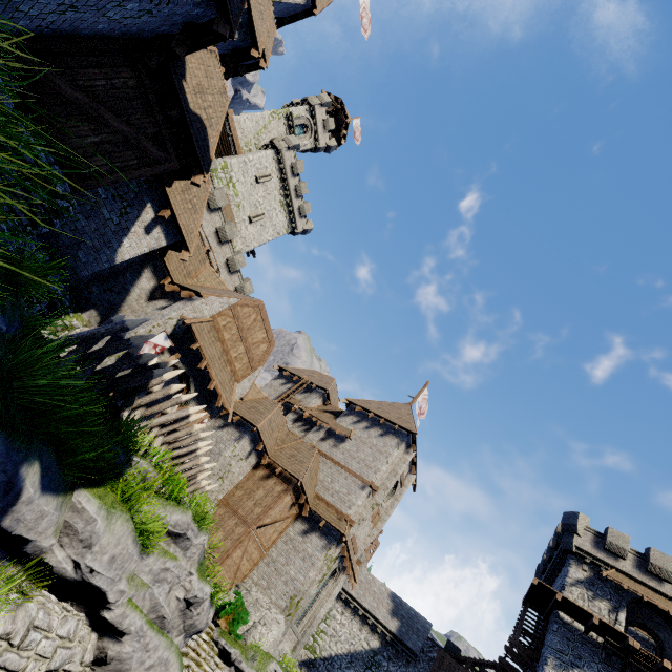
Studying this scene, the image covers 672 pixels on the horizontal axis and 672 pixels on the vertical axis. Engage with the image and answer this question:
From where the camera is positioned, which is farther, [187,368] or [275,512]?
[275,512]

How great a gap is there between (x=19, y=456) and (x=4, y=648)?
402 cm

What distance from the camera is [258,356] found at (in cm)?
1966

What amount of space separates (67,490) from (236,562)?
16320 millimetres

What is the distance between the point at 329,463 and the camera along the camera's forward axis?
25188 mm

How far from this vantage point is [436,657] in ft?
90.9

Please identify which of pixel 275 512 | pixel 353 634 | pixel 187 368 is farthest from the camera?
pixel 353 634

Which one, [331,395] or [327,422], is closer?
[327,422]

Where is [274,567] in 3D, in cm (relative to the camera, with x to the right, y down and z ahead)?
(-363, 1370, 1988)

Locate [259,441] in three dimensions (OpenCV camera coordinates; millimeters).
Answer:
(-4899, 6792, 21625)

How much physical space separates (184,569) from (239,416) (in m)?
12.6

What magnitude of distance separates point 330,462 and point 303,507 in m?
4.04

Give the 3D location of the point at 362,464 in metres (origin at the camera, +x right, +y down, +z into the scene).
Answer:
(1.97, 9.48, 24.77)

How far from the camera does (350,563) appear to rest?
2273 cm

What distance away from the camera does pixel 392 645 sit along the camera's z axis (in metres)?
28.8

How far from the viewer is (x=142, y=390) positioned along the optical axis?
8.89m

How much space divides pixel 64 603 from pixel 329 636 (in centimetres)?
3206

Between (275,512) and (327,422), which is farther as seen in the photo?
(327,422)

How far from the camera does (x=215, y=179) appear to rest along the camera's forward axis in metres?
35.1

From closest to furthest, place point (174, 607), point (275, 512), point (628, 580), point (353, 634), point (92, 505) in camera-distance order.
point (92, 505) → point (174, 607) → point (275, 512) → point (628, 580) → point (353, 634)

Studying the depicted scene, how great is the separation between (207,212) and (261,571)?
27688mm

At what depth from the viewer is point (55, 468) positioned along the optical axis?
196 inches

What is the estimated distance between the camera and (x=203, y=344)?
15688 mm
